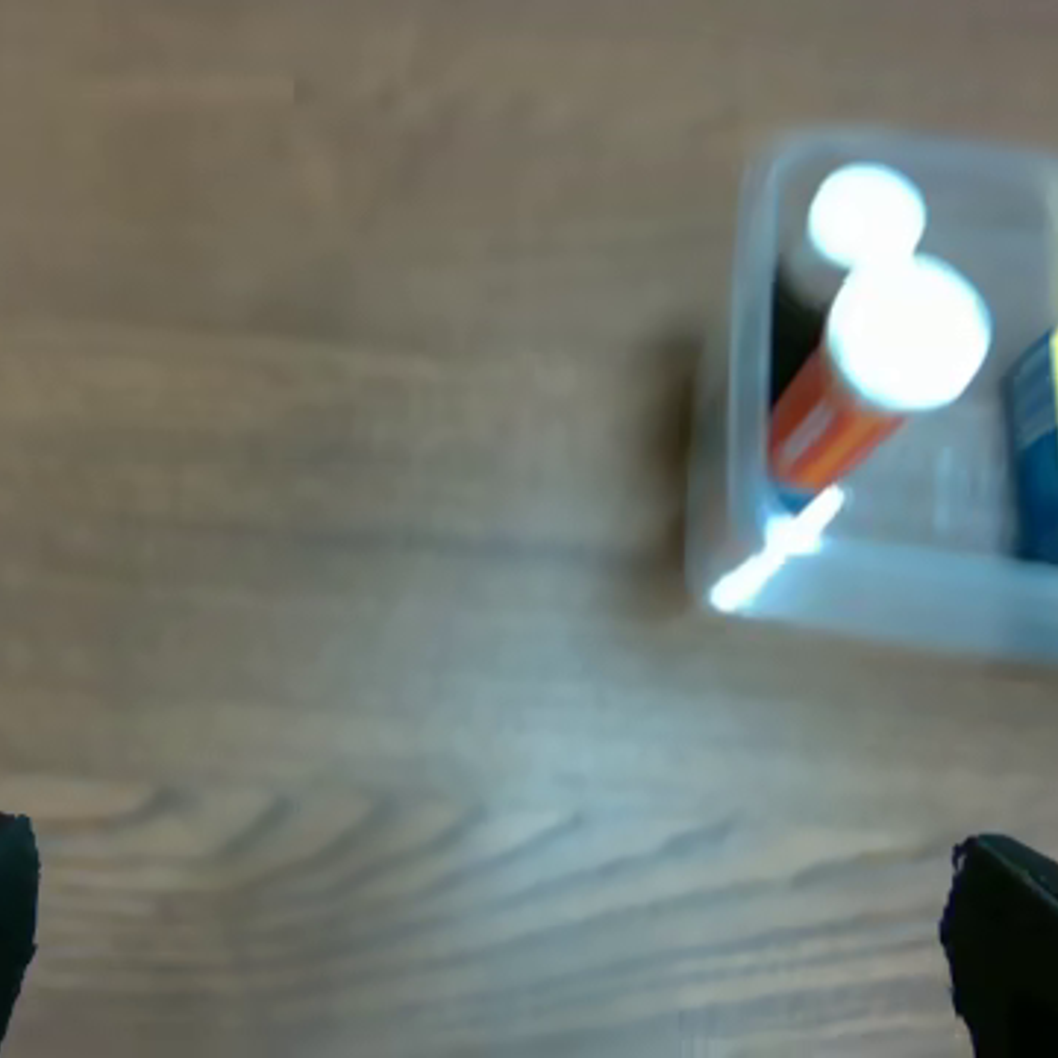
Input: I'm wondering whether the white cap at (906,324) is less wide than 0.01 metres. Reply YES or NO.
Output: NO.
